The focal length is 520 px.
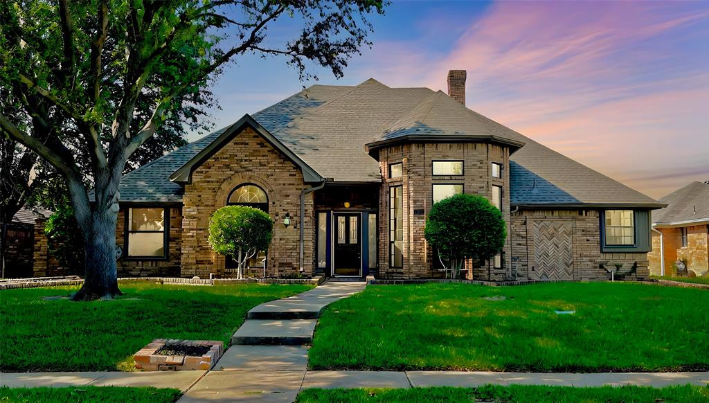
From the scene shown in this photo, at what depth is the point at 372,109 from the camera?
23.1 meters

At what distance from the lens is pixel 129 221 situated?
1848 centimetres

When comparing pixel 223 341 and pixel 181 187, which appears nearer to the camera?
pixel 223 341

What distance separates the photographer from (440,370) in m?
6.48

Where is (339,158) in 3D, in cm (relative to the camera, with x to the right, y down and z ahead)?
(-57, -167, 1989)

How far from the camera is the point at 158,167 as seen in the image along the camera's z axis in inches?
793

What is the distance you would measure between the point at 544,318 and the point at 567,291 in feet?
15.1

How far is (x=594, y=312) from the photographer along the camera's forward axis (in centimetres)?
969

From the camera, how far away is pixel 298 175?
17.3 m

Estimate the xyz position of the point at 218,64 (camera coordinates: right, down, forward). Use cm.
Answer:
(-341, -344, 1291)

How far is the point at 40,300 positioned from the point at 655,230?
28609 mm

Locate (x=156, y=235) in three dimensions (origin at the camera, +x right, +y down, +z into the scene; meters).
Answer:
(-7.11, 1.20, 18.47)

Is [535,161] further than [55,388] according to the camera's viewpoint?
Yes

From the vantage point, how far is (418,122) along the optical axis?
60.3ft

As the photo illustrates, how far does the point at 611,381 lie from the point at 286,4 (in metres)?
10.8

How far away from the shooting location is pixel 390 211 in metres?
18.4

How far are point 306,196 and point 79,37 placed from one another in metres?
8.04

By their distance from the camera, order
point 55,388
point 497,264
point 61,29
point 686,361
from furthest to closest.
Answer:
1. point 497,264
2. point 61,29
3. point 686,361
4. point 55,388

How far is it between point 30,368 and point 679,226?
32.1 meters

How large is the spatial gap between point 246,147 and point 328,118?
600cm

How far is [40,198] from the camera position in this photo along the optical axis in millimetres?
22875

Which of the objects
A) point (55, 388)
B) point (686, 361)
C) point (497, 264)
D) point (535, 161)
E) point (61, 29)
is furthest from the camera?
point (535, 161)
